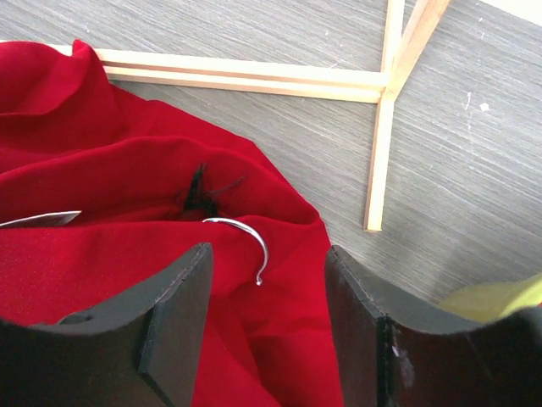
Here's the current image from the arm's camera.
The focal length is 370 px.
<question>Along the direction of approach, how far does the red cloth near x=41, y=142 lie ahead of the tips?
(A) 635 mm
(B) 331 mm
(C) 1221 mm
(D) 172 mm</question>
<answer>D</answer>
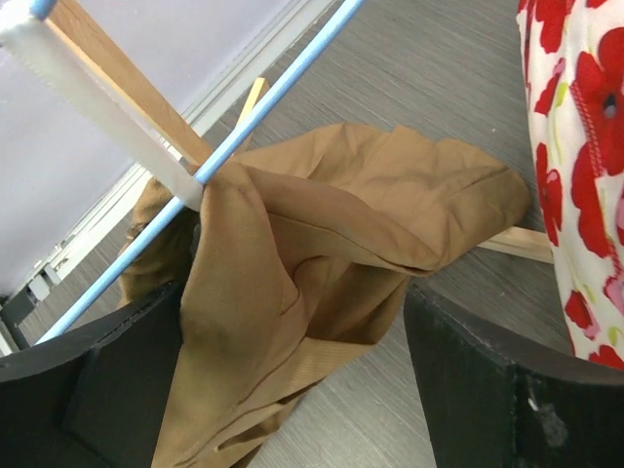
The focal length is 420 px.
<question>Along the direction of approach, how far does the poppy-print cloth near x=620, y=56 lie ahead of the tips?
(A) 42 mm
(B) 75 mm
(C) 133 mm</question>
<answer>B</answer>
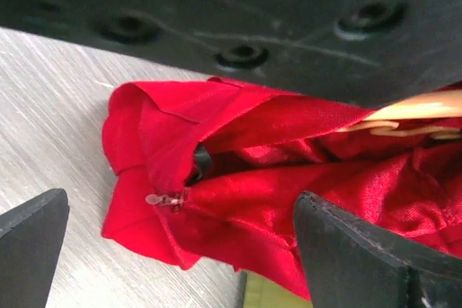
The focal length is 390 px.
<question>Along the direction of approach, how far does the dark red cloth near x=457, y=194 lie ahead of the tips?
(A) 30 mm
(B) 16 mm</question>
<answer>A</answer>
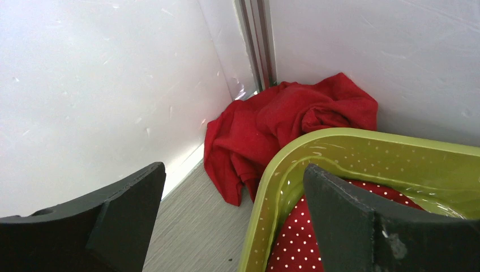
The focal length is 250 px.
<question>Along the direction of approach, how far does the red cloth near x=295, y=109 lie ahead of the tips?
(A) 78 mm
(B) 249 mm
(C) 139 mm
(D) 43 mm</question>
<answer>C</answer>
